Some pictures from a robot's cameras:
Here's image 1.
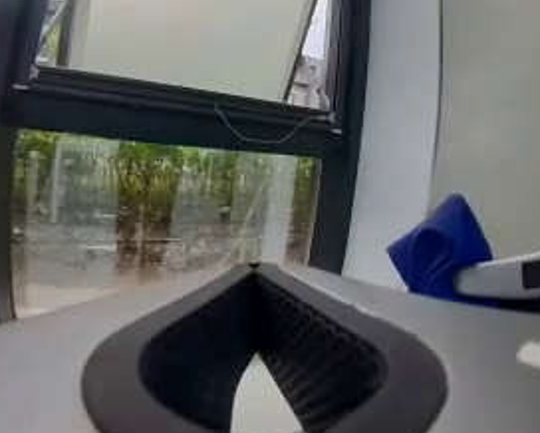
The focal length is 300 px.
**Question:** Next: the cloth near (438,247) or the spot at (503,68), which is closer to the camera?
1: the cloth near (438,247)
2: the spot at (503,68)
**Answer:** 1

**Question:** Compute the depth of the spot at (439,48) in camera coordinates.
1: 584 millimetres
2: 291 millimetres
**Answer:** 1

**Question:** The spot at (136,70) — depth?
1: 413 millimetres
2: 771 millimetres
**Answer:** 2

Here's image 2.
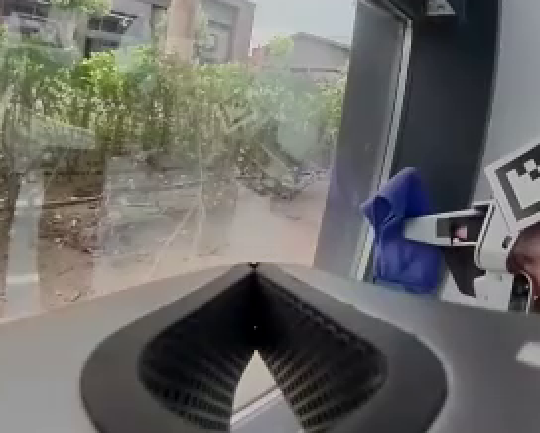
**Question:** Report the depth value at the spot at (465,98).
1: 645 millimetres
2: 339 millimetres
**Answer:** 2

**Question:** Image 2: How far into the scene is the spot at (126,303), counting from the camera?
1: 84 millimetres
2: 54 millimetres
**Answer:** 1

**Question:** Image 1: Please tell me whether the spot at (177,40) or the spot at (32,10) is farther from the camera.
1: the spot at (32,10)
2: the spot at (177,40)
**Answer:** 2

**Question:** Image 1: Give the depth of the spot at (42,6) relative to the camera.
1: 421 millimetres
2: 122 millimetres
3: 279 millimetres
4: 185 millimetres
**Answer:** 1

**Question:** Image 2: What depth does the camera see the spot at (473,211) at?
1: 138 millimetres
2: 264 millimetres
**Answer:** 2

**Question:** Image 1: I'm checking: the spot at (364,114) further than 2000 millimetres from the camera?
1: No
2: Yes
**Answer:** 1

